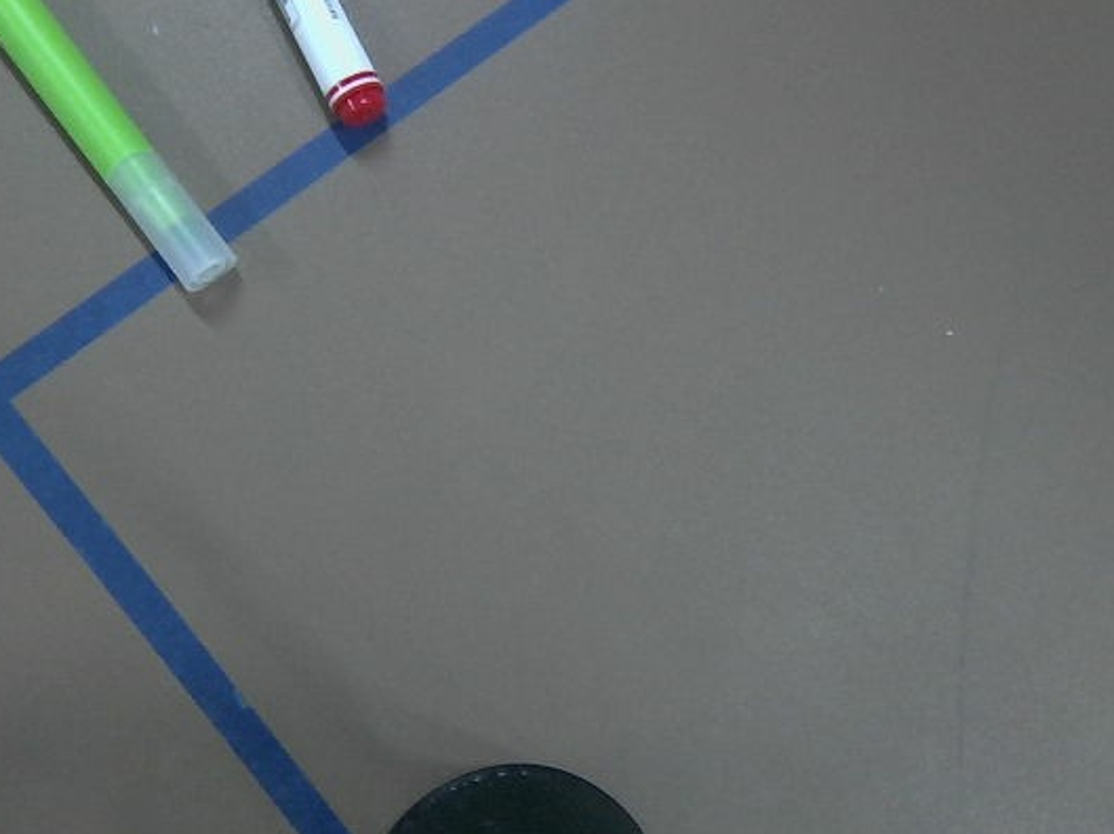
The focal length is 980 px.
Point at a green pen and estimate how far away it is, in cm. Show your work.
Pixel: (154, 186)
Edge pixels: (43, 99), (88, 64)
Apparent size = sqrt((88 - 43)^2 + (99 - 64)^2) = 57 px
True size ≈ 1.5 cm
Depth = focal length * true size / apparent size = 980 * 1.5 / 57 = 25.8 cm
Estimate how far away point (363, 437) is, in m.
0.26
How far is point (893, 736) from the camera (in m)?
0.28
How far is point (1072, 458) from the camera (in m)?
0.29
